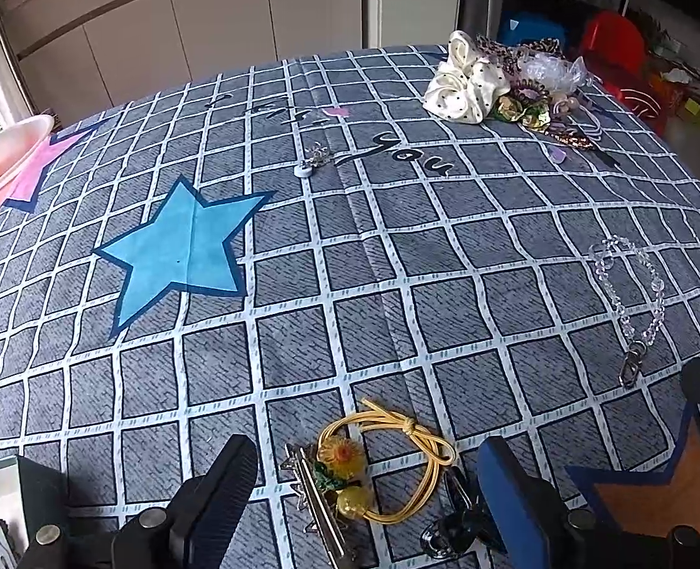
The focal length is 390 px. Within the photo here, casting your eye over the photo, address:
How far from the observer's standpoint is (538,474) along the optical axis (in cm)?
13.9

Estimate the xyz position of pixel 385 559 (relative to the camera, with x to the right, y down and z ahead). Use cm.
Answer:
(1.3, 10.6, 12.3)

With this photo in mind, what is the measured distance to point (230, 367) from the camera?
176 mm

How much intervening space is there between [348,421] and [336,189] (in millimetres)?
151

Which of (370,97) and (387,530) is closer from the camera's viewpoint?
(387,530)

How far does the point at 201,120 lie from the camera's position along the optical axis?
325 millimetres

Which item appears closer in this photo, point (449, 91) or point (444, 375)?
point (444, 375)

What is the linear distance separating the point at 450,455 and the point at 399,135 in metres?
0.233

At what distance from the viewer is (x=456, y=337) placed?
18.1 cm

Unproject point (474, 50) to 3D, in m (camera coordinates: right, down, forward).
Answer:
(0.107, -0.214, 0.290)

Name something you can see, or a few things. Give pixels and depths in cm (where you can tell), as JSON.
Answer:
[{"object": "cream scrunchie", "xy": [464, 79], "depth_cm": 29.7}, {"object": "dark clip", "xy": [0, 545]}, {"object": "bench", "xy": [424, 261], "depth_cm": 20.7}]

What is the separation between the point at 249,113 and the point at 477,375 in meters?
0.290

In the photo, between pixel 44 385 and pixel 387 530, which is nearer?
pixel 387 530

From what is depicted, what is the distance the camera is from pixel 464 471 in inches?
5.61

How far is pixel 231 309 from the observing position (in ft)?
0.635

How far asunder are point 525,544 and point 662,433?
146 mm

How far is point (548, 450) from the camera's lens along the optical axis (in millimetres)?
144

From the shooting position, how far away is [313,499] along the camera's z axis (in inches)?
5.24
